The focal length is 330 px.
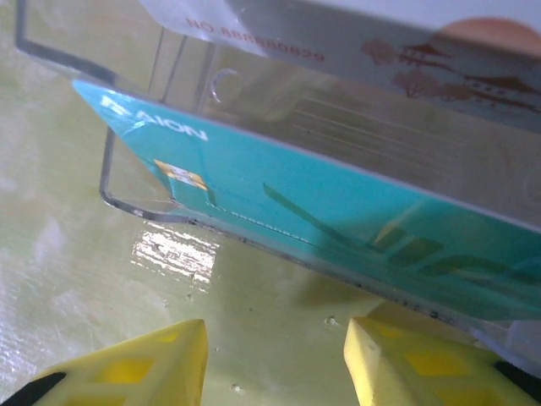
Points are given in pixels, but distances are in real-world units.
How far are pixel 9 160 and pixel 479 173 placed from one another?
0.145 m

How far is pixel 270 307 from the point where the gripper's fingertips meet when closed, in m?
0.008

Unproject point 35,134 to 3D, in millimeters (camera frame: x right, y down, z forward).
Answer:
(-79, -23, 108)

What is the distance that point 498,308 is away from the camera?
2.89 inches

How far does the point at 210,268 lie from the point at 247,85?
54mm

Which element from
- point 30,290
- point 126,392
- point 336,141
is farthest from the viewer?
point 30,290

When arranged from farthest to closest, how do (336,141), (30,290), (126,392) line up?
(30,290), (336,141), (126,392)

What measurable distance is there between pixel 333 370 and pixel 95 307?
8.1 centimetres

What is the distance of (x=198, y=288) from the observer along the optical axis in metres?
0.102

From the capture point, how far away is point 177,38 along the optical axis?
9.3 cm

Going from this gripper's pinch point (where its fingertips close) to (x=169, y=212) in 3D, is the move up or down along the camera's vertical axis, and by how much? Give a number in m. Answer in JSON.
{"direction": "up", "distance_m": 0.034}

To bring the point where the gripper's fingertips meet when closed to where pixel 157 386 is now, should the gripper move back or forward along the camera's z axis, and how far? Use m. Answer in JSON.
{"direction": "back", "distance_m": 0.034}

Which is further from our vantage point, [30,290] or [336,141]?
[30,290]

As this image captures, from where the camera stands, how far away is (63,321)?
116mm

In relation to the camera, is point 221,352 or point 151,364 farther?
point 221,352

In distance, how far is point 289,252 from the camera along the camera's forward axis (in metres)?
0.094

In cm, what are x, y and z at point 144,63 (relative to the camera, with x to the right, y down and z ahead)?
(-3.8, -4.1, 9.6)

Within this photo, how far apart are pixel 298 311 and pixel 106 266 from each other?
6.5cm

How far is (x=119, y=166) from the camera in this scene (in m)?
0.103

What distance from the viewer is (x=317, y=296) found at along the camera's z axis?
0.094 metres

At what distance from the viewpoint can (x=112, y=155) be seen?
0.102 m

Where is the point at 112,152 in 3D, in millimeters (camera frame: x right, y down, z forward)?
(-50, -16, 102)

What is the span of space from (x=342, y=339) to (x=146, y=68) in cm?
9.7

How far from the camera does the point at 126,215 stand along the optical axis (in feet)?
0.342

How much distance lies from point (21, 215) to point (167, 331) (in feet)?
0.249

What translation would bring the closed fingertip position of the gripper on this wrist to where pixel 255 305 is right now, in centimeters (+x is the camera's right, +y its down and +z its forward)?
(-0.7, -0.6, 0.5)

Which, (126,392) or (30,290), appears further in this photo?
(30,290)
